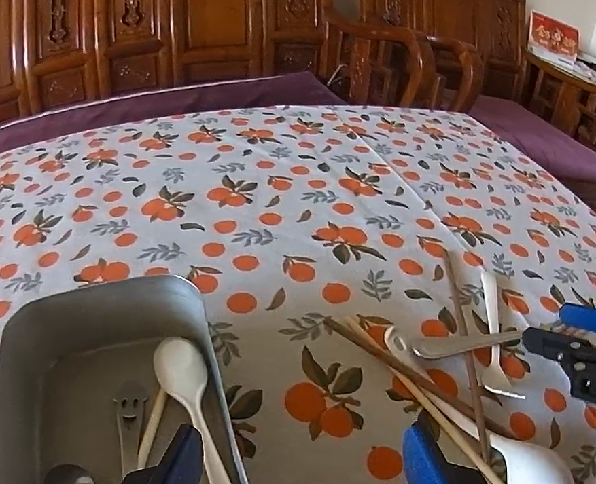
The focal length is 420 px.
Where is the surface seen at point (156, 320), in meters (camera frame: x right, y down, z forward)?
(-0.090, 0.047, 0.250)

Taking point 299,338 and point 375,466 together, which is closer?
point 375,466

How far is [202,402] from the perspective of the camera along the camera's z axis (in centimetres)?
22.3

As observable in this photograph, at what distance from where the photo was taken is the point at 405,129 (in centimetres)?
62.2

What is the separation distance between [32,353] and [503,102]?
60.86 inches

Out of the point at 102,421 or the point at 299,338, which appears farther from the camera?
the point at 299,338

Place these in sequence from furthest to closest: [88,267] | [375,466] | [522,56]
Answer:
[522,56]
[88,267]
[375,466]

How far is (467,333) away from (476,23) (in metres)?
1.45

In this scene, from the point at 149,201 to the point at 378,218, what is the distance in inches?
8.90

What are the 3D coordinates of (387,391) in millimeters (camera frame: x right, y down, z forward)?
(56, 91, 243)

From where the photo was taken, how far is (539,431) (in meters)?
0.22

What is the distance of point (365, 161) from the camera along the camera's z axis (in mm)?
506

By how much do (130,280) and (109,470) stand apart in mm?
110

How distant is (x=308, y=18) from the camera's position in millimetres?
1176

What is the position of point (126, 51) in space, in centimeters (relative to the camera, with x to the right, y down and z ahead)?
(-49.0, -57.7, 106.2)

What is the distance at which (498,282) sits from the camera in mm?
342

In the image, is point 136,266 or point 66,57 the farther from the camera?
point 66,57

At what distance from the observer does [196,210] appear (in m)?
0.39

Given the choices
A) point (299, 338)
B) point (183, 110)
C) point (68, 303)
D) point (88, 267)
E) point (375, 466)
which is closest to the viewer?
point (375, 466)

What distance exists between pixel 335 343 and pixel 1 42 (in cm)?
131.3

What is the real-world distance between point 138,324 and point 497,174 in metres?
0.50

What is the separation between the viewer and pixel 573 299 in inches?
13.20

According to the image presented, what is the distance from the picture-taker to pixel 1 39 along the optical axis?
35.88 inches
